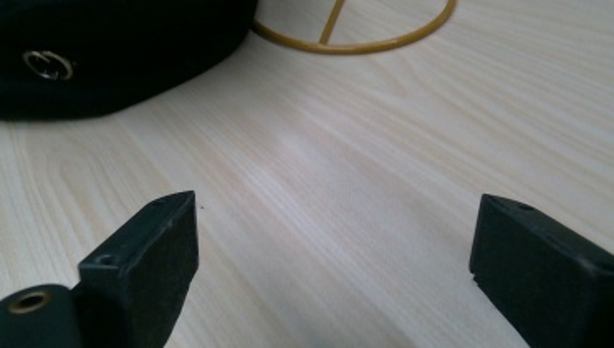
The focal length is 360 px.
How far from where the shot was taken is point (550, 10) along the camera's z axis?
0.806 feet

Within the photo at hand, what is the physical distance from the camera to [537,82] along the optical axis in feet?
0.672

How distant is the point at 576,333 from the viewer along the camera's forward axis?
6.6cm

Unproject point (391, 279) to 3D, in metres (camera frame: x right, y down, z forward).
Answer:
(0.033, 0.041, 0.140)

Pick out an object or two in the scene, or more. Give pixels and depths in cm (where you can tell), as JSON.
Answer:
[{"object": "dark cloth", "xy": [98, 42], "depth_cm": 19.3}, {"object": "small metal ring", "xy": [48, 65]}]

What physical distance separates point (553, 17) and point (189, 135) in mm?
244

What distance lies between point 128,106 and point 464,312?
8.00 inches

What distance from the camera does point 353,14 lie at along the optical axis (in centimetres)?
25.6

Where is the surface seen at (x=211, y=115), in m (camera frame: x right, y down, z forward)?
(-0.054, -0.033, 0.203)

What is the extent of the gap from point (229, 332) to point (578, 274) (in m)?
0.109

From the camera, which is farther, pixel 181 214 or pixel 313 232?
pixel 313 232

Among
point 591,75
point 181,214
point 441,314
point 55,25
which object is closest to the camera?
point 181,214

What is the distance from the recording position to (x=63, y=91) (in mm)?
200

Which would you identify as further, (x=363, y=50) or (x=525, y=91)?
(x=363, y=50)

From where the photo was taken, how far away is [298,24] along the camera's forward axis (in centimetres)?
25.3

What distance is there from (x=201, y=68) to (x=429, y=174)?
0.151 m

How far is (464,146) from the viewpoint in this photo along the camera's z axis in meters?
0.179

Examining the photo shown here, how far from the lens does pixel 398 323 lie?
130 millimetres
